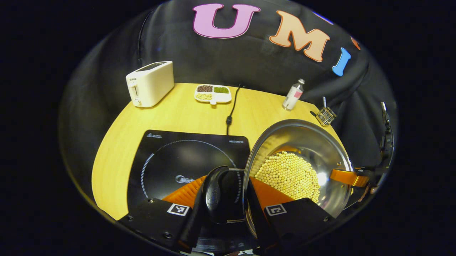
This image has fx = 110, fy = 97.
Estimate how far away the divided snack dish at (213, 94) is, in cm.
47.6
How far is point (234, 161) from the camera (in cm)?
23.3
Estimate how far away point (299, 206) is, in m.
0.06
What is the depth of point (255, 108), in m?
0.47
